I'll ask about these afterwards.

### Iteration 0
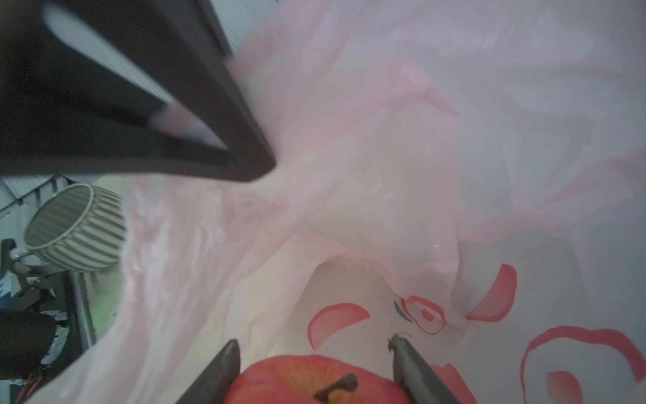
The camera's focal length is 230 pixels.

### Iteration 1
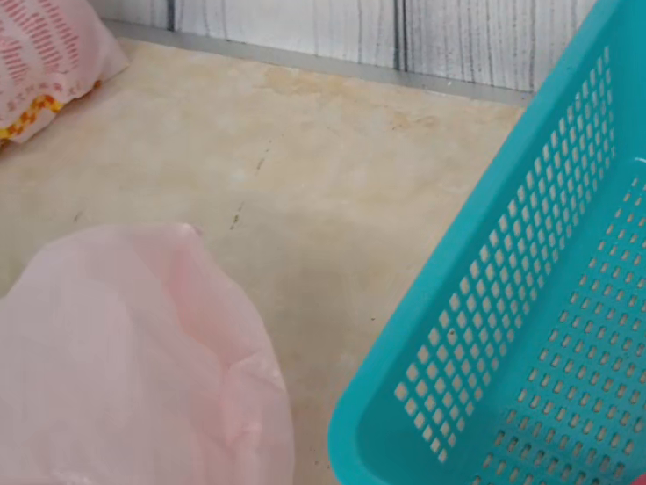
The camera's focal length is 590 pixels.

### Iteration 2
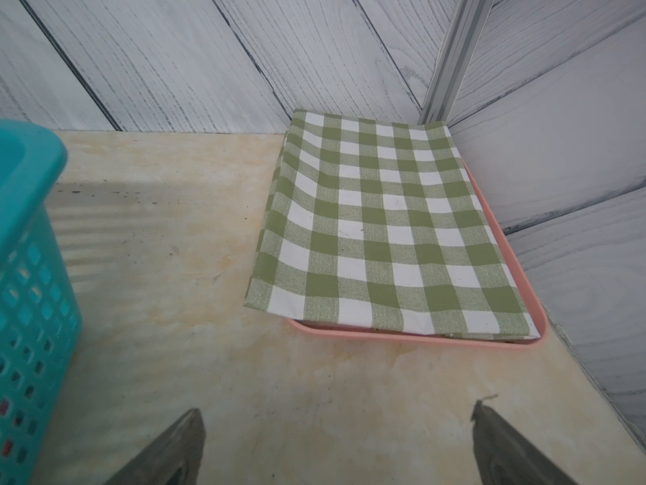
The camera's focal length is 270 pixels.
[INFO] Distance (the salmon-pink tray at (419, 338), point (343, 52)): 32 centimetres
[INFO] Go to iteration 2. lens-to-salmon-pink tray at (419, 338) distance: 18 centimetres
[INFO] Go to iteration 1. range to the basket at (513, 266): 32 centimetres
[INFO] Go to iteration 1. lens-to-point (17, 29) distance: 53 centimetres
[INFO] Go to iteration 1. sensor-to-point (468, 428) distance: 32 centimetres
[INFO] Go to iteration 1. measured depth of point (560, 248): 36 centimetres
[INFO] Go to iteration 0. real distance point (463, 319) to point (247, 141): 24 centimetres
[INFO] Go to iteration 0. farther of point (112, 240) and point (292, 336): point (112, 240)
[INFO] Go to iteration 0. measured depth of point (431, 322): 21 centimetres
